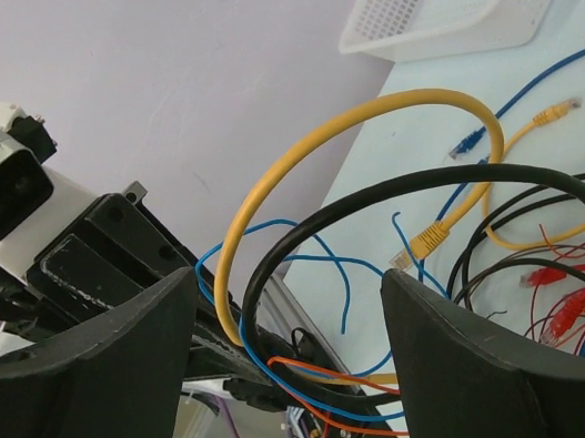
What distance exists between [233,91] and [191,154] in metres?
0.130

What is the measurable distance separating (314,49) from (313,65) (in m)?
0.028

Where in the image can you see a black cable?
(487, 174)

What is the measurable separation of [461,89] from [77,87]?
1.862ft

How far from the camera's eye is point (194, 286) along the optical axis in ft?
0.464

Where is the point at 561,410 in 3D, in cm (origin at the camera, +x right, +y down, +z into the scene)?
(3.1, 2.2, 5.0)

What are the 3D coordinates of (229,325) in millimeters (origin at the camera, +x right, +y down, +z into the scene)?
(-28, 46, 188)

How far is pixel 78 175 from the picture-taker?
705 millimetres

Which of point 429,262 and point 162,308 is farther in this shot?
point 429,262

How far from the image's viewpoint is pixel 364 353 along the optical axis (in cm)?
57.0

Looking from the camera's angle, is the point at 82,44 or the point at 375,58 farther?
the point at 375,58

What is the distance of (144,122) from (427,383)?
702mm

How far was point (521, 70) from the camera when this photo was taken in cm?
51.6

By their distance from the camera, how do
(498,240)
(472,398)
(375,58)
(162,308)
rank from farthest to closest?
1. (375,58)
2. (498,240)
3. (162,308)
4. (472,398)

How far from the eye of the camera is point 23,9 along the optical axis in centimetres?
61.3

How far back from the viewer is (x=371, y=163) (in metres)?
0.721

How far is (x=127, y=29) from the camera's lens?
26.13 inches

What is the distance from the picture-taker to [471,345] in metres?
0.080
